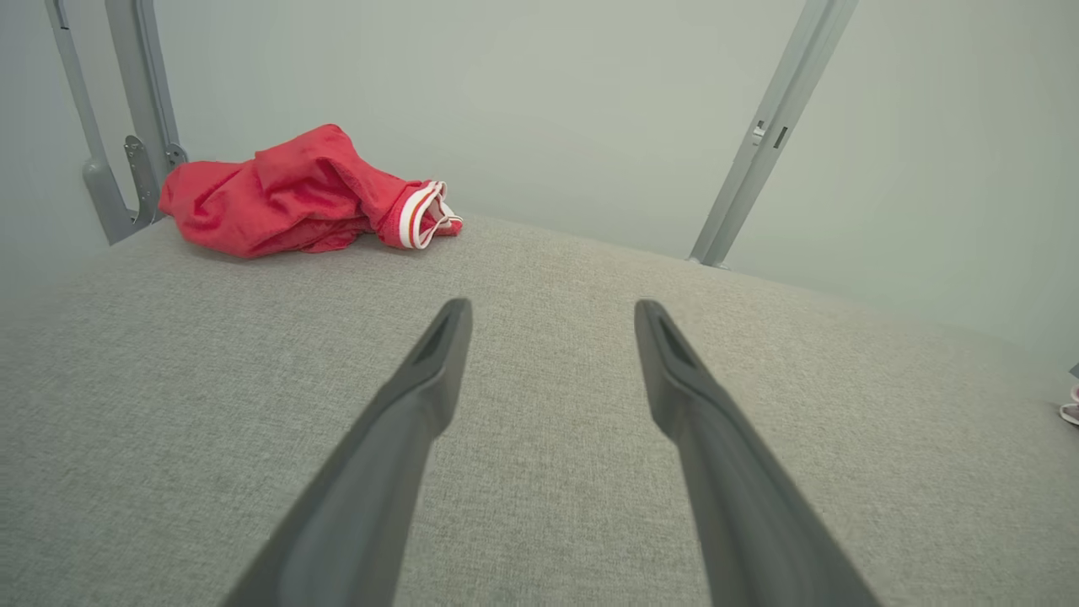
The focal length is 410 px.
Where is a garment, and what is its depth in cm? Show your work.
Location: (295, 195)
Opposite edges: (306, 131), (312, 252)
Span in the image = √((312 - 306)² + (252 - 131)²) = 121 px
Physical span ≈ 9.0 cm
Distance from the camera = focal length × physical span / span in the image = 410 × 9.0 / 121 = 30.5 cm
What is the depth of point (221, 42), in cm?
62.5
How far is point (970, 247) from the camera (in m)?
0.75
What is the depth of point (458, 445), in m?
0.21
